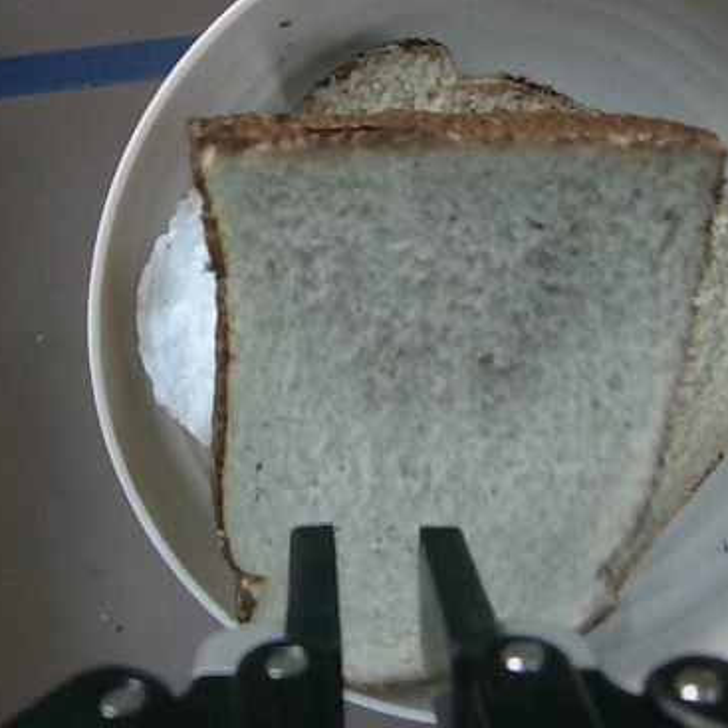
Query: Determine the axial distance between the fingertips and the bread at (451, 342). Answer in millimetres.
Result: The bread at (451, 342): 43mm.
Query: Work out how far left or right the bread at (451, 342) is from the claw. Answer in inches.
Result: My estimate is 0.7in right.
